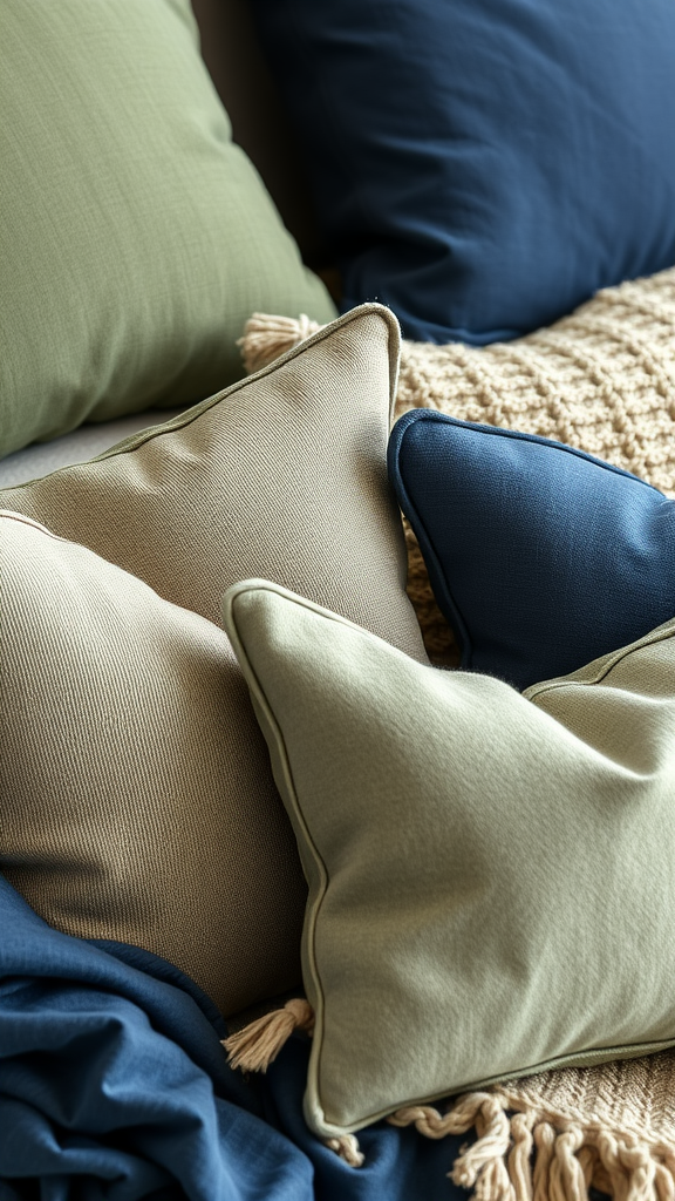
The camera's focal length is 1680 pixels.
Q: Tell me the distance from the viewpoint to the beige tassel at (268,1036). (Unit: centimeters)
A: 118 cm
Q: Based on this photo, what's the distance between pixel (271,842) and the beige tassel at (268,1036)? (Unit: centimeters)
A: 14 cm
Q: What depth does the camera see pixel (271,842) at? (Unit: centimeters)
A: 123 cm
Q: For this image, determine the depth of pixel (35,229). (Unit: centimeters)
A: 143 cm
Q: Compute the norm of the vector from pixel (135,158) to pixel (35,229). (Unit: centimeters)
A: 13 cm
